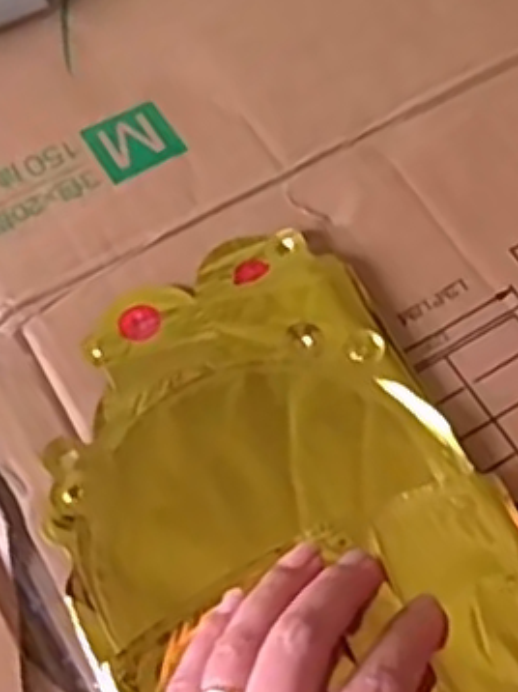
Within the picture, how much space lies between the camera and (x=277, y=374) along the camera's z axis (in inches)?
15.52

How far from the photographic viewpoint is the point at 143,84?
47.1cm

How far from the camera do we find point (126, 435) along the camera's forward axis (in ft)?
1.268

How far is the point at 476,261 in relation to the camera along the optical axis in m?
0.419

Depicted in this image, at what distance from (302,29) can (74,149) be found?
114 mm

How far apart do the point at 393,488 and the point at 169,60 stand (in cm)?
21.8

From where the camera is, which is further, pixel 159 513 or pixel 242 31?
pixel 242 31

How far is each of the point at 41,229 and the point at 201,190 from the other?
0.211 feet

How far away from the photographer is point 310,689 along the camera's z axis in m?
0.313

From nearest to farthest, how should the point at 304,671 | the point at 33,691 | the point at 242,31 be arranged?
the point at 304,671 → the point at 33,691 → the point at 242,31

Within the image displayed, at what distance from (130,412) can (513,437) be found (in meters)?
0.135

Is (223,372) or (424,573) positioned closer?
(424,573)

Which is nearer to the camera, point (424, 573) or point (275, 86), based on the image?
point (424, 573)

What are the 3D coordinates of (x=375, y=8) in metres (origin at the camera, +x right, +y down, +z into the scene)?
(0.052, -0.150, 0.485)

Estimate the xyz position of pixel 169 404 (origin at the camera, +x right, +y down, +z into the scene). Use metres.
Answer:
(-0.031, 0.021, 0.392)

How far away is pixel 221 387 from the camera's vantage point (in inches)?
15.52

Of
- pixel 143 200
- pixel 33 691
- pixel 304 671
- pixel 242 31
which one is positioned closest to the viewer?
pixel 304 671

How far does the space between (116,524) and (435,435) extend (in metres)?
0.111

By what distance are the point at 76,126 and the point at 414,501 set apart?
21.4cm

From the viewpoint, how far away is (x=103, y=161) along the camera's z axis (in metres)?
0.453

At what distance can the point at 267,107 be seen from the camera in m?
0.462

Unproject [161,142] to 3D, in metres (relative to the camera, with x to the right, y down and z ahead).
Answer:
(-0.040, -0.084, 0.455)

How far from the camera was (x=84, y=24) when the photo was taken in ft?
1.614
